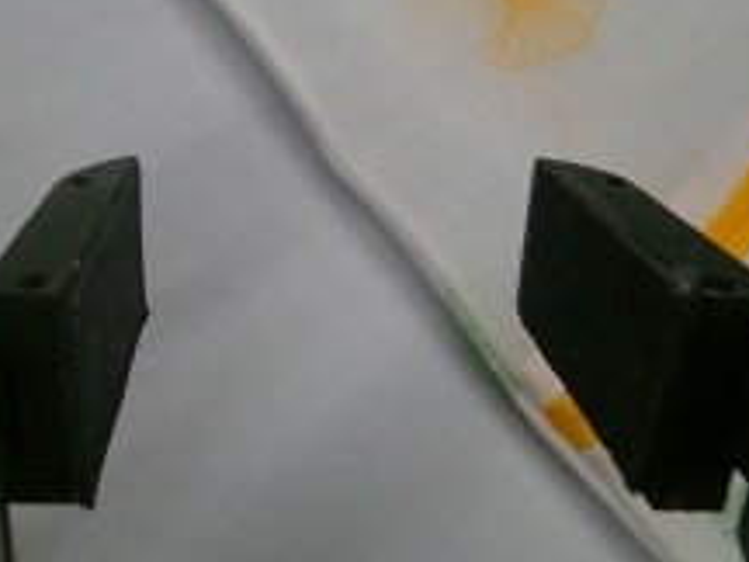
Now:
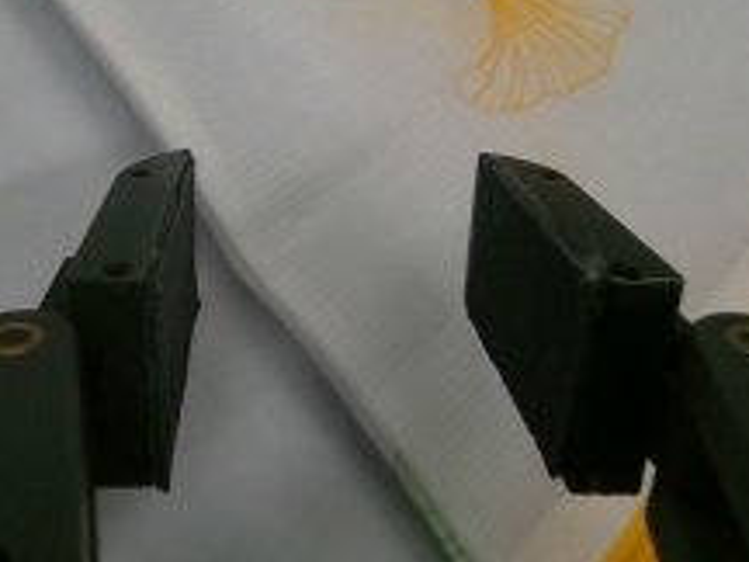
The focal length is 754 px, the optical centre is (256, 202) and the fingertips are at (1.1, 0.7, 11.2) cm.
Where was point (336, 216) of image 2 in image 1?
[401, 138]
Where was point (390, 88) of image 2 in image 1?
[433, 52]
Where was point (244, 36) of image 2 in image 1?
[332, 16]
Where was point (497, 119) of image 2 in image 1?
[509, 74]
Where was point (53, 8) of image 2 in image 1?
out of view
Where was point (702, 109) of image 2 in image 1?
[661, 69]
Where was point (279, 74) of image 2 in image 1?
[356, 42]
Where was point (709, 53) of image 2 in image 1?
[667, 30]
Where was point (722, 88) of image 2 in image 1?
[677, 55]
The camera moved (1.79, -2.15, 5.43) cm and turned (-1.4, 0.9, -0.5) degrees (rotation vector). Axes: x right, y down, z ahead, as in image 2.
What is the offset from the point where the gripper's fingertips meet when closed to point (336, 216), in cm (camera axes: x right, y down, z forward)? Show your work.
In image 1: (401, 138)
Lens distortion: small
With the camera's turn undone = (401, 138) rotated by (1.4, -0.9, 0.5) degrees = (390, 121)
Parallax in y = 121 - 216 = -95 px
Pixels from centre = 121 - 202 = -81 px
Depth = (focal length · move down - pixels from centre · move ahead) / parallax = (754 · (-2.15) - (-81) · 5.43) / (-95) = (-1621.1 - (-439.83)) / (-95) = -1181.27 / (-95) = 12.4 cm
Right of the camera = (x - centre x) · depth / focal length = (336 - 256) · 12.4 / 754 = 1.3 cm
Down from the camera = (y - centre y) · depth / focal length = (216 - 202) · 12.4 / 754 = 0.2 cm
Offset = (right, down, depth) - fingertips = (1.3, 0.2, 12.4) - (1.1, 0.7, 11.2) = (0.2, -0.5, 1.2) cm
Between the fingers? maybe
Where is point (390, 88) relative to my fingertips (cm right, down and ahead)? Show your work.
In image 1: (433, 52)
Lens distortion: small
With the camera's turn undone = (433, 52) rotated by (1.4, -0.9, 0.5) degrees = (423, 35)
Parallax in y = 35 - 88 = -53 px
Pixels from centre = 35 - 202 = -167 px
Depth = (focal length · move down - pixels from centre · move ahead) / parallax = (754 · (-2.15) - (-167) · 5.43) / (-53) = (-1621.1 - (-906.81)) / (-53) = -714.29 / (-53) = 13.5 cm
Right of the camera = (x - centre x) · depth / focal length = (390 - 256) · 13.5 / 754 = 2.4 cm
Down from the camera = (y - centre y) · depth / focal length = (88 - 202) · 13.5 / 754 = -2.0 cm
Offset = (right, down, depth) - fingertips = (2.4, -2.0, 13.5) - (1.1, 0.7, 11.2) = (1.3, -2.7, 2.3) cm
Between the fingers? no
